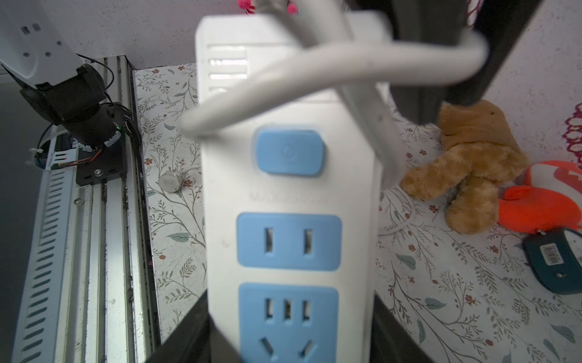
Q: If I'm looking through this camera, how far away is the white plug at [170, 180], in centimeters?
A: Around 34.4 cm
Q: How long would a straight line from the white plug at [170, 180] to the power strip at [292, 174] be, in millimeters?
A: Around 346 mm
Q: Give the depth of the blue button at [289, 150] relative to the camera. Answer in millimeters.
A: Around 61 mm
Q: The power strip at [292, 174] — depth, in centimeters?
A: Around 6.2 cm
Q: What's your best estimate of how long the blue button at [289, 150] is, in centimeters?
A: Around 2.1 cm
